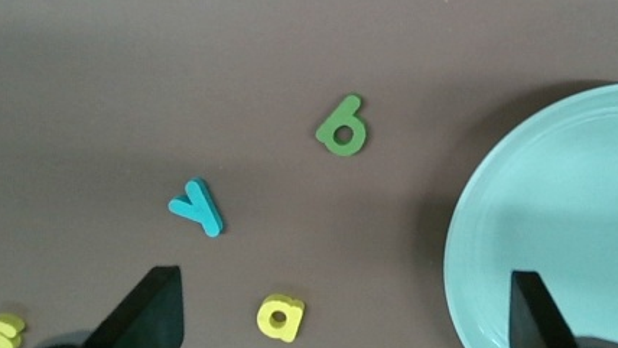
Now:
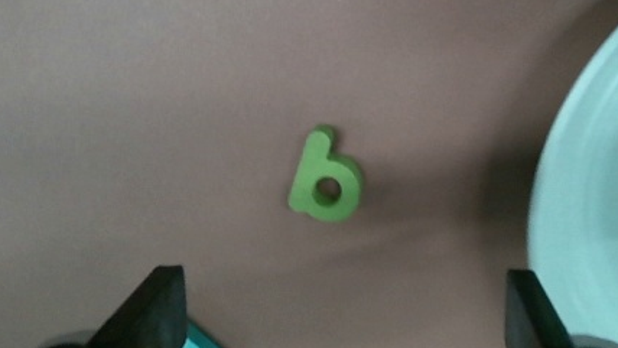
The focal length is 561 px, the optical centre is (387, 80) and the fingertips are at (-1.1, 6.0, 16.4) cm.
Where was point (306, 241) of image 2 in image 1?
[313, 162]
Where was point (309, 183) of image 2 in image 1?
[334, 125]
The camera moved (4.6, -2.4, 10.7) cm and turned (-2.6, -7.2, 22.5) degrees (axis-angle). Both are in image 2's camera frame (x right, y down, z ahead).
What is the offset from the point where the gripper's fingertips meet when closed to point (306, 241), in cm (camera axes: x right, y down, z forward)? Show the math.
In image 1: (313, 162)
Lens distortion: small
With the camera's turn undone = (313, 162) rotated by (2.6, 7.2, -22.5) degrees = (414, 145)
Shift in x = 414 - 306 = 108 px
Pixels from centre = 414 - 387 = 27 px
Depth = (focal length · move right - pixels from centre · move ahead) / shift = (561 · 4.6 - 27 · 10.7) / 108 = (2580.6 - 288.9) / 108 = 2291.7 / 108 = 21.2 cm
Right of the camera = (x - centre x) · depth / focal length = (306 - 387) · 21.2 / 561 = -3.1 cm
Down from the camera = (y - centre y) · depth / focal length = (241 - 80) · 21.2 / 561 = 6.1 cm
From the fingertips = (right, down, depth) - fingertips = (-3.1, 6.1, 21.2) - (-1.1, 6.0, 16.4) = (-2.0, 0.1, 4.8) cm
Between the fingers? no
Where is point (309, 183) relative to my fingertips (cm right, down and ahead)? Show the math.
In image 1: (334, 125)
Lens distortion: small
With the camera's turn undone = (334, 125) rotated by (2.6, 7.2, -22.5) degrees = (419, 103)
Shift in x = 419 - 309 = 110 px
Pixels from centre = 419 - 387 = 32 px
Depth = (focal length · move right - pixels from centre · move ahead) / shift = (561 · 4.6 - 32 · 10.7) / 110 = (2580.6 - 342.4) / 110 = 2238.2 / 110 = 20.3 cm
Right of the camera = (x - centre x) · depth / focal length = (309 - 387) · 20.3 / 561 = -2.8 cm
Down from the camera = (y - centre y) · depth / focal length = (183 - 80) · 20.3 / 561 = 3.7 cm
From the fingertips = (right, down, depth) - fingertips = (-2.8, 3.7, 20.3) - (-1.1, 6.0, 16.4) = (-1.7, -2.3, 3.9) cm
Between the fingers? no
